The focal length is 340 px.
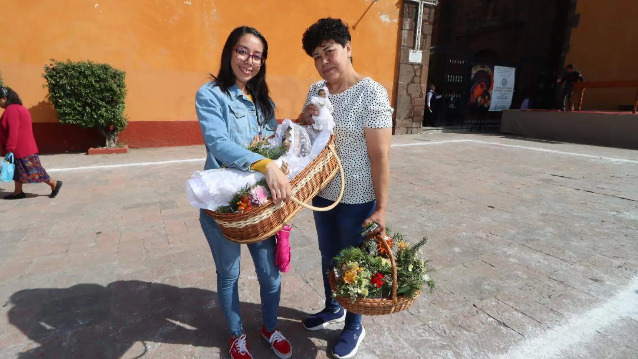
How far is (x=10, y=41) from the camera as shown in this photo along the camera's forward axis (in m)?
6.74

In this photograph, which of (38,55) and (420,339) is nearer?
(420,339)

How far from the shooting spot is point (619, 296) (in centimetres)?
269

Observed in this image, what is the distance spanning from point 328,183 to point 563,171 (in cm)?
656

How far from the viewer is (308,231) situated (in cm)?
386

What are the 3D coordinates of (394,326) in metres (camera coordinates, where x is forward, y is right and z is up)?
(2.33, 0.50, -0.99)

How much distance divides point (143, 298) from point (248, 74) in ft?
6.21

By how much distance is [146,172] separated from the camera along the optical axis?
6128mm

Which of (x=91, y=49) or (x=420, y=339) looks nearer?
(x=420, y=339)

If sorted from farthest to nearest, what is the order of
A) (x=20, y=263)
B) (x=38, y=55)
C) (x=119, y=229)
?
(x=38, y=55), (x=119, y=229), (x=20, y=263)

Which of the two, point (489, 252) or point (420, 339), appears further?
point (489, 252)

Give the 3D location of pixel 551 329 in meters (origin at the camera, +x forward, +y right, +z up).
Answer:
(2.33, 1.53, -0.98)

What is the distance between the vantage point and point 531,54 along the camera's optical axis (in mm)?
16411

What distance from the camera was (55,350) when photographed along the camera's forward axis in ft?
6.61

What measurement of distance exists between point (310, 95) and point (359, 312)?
3.96 feet

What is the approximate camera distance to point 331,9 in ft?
32.2

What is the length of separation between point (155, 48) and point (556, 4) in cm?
1770

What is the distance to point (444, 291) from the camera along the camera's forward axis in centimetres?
273

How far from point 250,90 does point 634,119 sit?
11.8 metres

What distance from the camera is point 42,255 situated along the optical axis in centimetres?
314

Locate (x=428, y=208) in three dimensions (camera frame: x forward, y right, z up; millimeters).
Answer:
(4555, 1430, -376)

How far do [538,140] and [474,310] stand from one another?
10.5 meters

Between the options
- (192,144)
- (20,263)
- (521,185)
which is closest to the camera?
(20,263)
